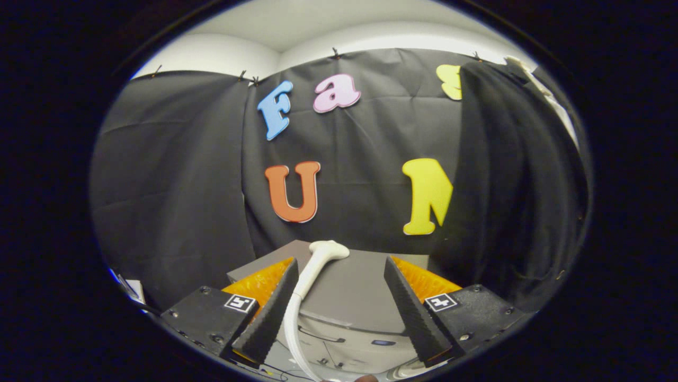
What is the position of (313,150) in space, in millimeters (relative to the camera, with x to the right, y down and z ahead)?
(-125, -199, 673)

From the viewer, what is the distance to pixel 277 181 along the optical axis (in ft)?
2.459

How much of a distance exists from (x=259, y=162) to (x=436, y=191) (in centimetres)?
80.2

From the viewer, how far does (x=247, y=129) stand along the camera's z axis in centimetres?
76.2

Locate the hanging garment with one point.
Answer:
(517, 185)

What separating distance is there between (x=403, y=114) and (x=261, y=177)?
720 millimetres

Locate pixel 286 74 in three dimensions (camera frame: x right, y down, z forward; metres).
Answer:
(-0.314, -0.749, 0.667)

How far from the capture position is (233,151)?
74.2 centimetres

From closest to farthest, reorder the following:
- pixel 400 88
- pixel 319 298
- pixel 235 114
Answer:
pixel 319 298
pixel 400 88
pixel 235 114

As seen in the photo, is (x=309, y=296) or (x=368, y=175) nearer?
(x=309, y=296)

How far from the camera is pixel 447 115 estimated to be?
47.2 centimetres

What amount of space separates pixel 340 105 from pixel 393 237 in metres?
0.630

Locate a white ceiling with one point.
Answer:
(318, 21)

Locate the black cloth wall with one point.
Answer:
(169, 185)

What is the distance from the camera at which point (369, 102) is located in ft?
1.867

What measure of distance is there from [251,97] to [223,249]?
0.994 meters

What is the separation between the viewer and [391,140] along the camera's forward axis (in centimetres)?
56.3

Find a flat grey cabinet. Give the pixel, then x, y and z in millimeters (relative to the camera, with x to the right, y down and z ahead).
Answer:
(349,292), at (10, 200, 251)

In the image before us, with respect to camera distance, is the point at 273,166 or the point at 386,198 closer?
the point at 386,198

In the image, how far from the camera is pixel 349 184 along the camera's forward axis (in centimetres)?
63.8

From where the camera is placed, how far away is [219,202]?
681 millimetres
